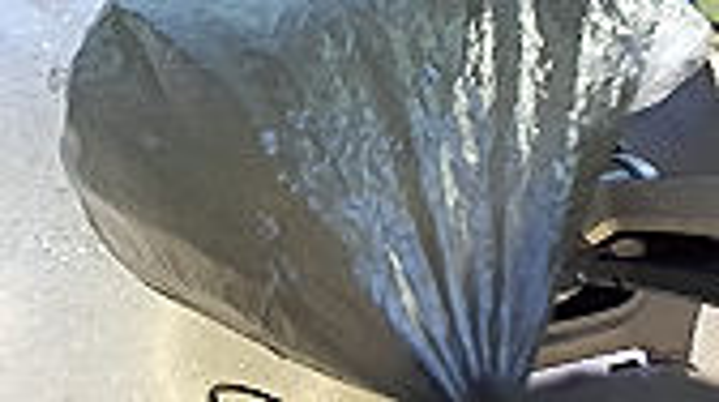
Under 2.4 inches from the camera, the spot at pixel (519, 70)?
A) No B) Yes
-> A) No
distance from camera to the spot at pixel (661, 301)?
A) 18 inches B) 10 inches
-> A) 18 inches
how far away is the spot at pixel (472, 57) from the spot at pixel (682, 327)
A) 21 inches B) 11 inches
-> A) 21 inches
Is the spot at pixel (682, 327) further back in the scene than the spot at pixel (400, 301)?
A) No B) Yes
-> B) Yes
What's the distance to the spot at pixel (451, 357) from the camera position?
A) 5 inches B) 3 inches
-> A) 5 inches
How far back from the lens is the spot at pixel (472, 57)?
A) 8 inches B) 5 inches
-> B) 5 inches
